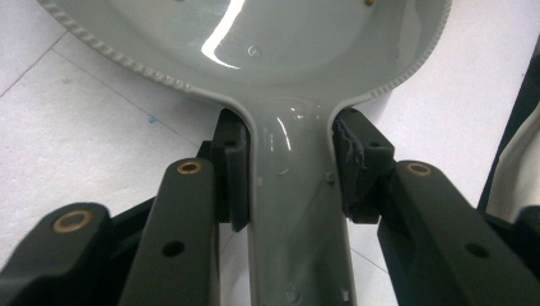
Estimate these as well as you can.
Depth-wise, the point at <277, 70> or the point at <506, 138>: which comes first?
point at <277, 70>
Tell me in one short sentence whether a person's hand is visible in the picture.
No, there is no person's hand in view.
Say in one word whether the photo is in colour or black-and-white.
Colour
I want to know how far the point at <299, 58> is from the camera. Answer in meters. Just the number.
0.119
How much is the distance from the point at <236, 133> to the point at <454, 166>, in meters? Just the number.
0.125
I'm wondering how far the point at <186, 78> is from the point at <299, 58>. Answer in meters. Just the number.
0.054
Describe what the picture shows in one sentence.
A black two-fingered gripper holds the handle of a glossy grey object with a wide, curved, ridged-edged head above a whitish surface with thin dark lines.
